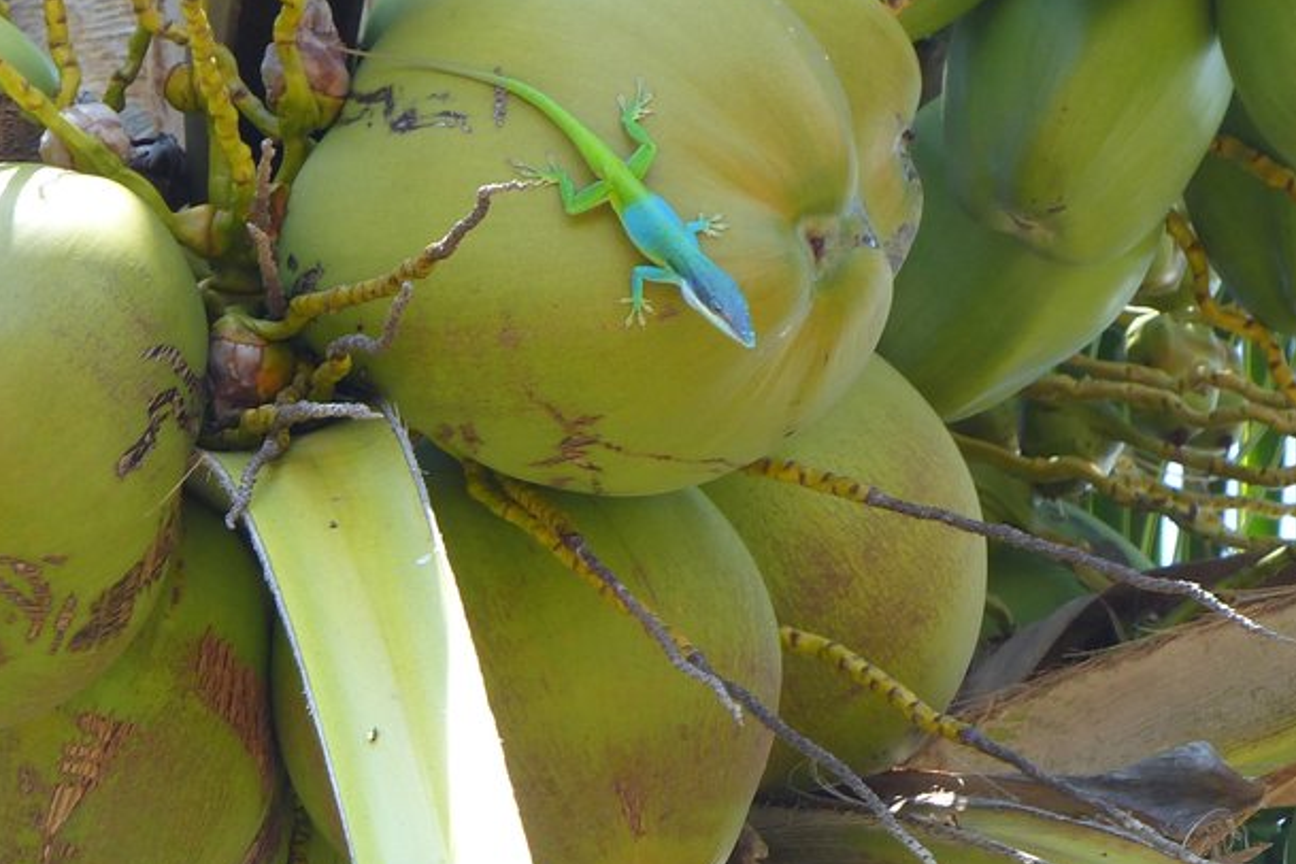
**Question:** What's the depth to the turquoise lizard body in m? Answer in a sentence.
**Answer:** The distance between the lens and the turquoise lizard body is 1.44 m.

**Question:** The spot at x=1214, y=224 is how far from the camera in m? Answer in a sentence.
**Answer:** The spot at x=1214, y=224 lies at roughly 1.95 m from the camera.

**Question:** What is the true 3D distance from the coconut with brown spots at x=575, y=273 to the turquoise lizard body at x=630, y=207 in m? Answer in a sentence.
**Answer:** The vector from the coconut with brown spots at x=575, y=273 to the turquoise lizard body at x=630, y=207 has a length of 0.03 m.

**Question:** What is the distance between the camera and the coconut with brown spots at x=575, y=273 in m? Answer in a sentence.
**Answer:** In this image, the depth of the coconut with brown spots at x=575, y=273 is roughly 1.45 m.

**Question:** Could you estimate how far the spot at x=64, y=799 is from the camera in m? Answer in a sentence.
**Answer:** The spot at x=64, y=799 lies at roughly 1.53 m from the camera.

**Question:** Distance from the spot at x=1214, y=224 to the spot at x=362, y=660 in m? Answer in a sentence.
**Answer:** The distance of the spot at x=362, y=660 from the spot at x=1214, y=224 is about 0.78 m.

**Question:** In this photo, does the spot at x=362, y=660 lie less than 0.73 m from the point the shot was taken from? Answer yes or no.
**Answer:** no

